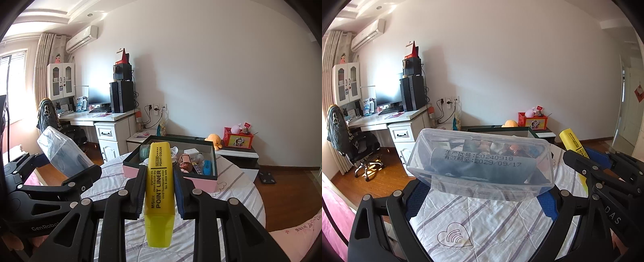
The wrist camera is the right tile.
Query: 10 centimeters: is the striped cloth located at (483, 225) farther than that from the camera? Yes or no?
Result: Yes
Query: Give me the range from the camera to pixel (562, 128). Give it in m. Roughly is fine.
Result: About 1.63 meters
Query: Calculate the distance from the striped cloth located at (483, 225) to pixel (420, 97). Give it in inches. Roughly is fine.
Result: About 54 inches
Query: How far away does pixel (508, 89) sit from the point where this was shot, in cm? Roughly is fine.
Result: About 143 centimeters
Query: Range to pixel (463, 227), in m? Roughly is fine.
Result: About 0.20 meters
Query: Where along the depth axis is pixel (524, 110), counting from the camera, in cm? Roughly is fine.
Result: About 153 centimeters
